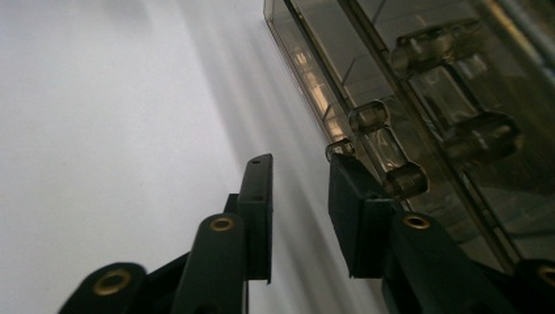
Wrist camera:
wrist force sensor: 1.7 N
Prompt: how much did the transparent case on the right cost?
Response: Can't tell the price from a photo.

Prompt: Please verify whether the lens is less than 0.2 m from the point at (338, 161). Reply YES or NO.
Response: YES

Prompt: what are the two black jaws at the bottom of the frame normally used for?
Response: gripping and holding objects

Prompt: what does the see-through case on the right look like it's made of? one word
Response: plastic

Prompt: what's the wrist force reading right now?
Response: The wrist force sensor reads 1.7 N.

